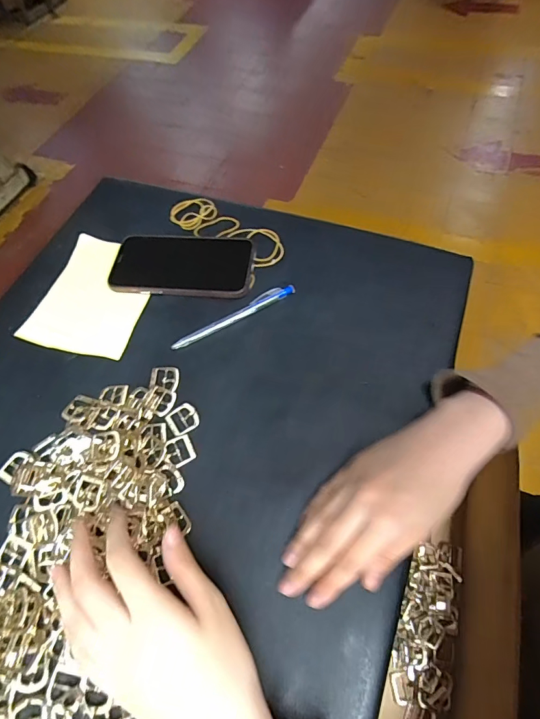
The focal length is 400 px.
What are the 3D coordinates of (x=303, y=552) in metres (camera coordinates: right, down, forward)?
(0.025, 0.144, 0.295)

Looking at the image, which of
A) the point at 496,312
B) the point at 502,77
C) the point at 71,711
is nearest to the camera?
the point at 71,711

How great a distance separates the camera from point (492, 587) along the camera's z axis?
0.384m

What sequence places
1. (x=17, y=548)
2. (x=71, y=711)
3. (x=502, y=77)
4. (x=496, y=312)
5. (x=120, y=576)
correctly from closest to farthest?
(x=120, y=576) → (x=71, y=711) → (x=17, y=548) → (x=496, y=312) → (x=502, y=77)

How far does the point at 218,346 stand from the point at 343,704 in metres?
0.294

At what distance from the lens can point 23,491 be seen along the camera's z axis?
33.2 centimetres

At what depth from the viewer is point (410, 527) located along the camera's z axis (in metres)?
0.278

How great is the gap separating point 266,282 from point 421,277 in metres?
0.169

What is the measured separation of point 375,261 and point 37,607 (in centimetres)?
43.7

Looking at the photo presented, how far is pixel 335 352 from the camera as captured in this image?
0.391 meters

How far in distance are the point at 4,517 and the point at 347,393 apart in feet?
1.028

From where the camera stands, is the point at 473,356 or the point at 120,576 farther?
the point at 473,356

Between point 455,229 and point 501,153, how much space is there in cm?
38.5

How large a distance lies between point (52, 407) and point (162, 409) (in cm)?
11.1

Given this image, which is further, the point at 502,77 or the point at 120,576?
the point at 502,77

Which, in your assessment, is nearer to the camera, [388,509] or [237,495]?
[388,509]

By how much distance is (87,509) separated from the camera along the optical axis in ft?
1.056

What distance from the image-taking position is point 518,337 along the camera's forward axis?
128.0 cm

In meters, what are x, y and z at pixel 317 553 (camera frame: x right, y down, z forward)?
(0.034, 0.141, 0.288)

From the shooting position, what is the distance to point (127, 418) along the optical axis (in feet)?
1.196

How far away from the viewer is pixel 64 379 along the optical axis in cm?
39.5

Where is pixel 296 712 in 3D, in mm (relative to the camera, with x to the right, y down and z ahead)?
(17, 232, 261)

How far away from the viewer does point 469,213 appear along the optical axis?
1.564m
